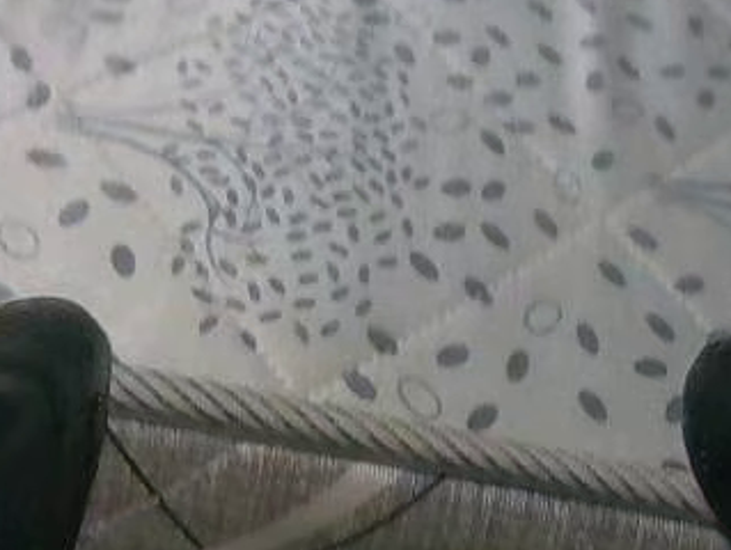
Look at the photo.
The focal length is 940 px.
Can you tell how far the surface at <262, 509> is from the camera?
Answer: roughly 206 mm
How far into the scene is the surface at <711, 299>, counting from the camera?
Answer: roughly 250 mm
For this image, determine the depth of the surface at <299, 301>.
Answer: roughly 218 mm
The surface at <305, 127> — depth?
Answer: roughly 243 mm
